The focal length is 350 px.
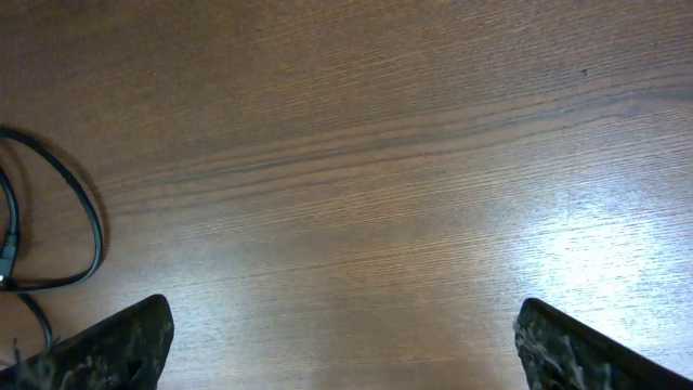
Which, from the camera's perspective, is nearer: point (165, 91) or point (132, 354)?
point (132, 354)

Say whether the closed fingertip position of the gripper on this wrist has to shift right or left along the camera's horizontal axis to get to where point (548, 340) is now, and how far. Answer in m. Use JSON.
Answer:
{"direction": "right", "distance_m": 0.048}

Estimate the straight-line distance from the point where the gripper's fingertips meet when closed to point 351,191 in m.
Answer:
0.169

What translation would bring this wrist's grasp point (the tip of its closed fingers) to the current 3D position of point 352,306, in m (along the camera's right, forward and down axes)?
(0.008, 0.199, 0.059)

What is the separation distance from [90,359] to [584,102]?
0.881 ft

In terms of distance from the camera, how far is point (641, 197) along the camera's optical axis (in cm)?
23.6

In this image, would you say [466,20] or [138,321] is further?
[466,20]

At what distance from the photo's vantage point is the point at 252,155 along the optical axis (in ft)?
0.853

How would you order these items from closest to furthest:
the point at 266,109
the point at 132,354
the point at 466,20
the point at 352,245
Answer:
1. the point at 132,354
2. the point at 466,20
3. the point at 266,109
4. the point at 352,245

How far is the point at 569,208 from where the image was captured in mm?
244

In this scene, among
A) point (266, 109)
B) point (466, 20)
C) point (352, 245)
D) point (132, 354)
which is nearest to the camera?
point (132, 354)

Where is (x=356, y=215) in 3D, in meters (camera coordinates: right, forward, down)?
(0.010, 0.266, 0.016)

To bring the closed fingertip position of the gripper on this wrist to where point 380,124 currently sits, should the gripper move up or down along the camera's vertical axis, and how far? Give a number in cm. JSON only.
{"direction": "up", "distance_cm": 8.2}

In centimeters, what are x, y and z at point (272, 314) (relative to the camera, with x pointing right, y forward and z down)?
(-6.2, 30.7, 10.6)

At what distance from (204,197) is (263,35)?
130 millimetres

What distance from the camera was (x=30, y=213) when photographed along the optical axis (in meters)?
0.303

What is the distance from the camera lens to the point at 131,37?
242 mm

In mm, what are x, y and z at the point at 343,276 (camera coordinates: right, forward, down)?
(0, 285, 67)

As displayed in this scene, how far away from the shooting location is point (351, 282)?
0.286 m

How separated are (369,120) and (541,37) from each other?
11.6 cm

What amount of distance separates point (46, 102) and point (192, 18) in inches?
5.48

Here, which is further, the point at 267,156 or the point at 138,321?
the point at 267,156

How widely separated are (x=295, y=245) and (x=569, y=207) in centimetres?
20.3

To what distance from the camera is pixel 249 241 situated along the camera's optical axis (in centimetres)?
28.5

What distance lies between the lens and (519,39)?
0.213 metres

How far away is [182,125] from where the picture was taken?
0.259 m

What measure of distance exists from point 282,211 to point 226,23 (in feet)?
0.448
